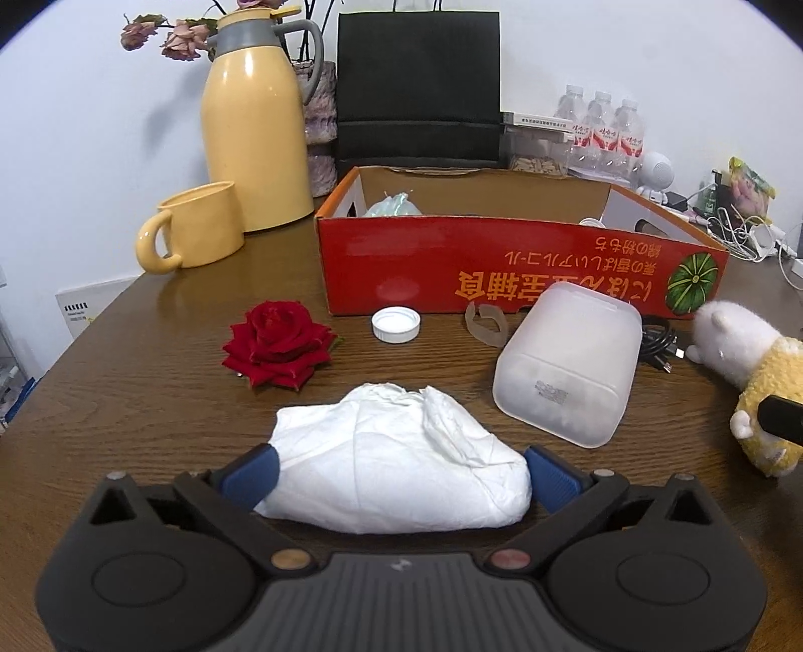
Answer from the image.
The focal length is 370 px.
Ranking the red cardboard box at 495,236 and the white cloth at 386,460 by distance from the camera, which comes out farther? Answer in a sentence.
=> The farther one is the red cardboard box.
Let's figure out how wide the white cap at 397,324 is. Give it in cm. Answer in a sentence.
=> My estimate is 2.9 centimetres.
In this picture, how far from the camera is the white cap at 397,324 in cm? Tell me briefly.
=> Looks like 22.9 centimetres.
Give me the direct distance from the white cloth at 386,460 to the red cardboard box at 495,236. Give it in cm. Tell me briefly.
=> About 15.7 centimetres apart.
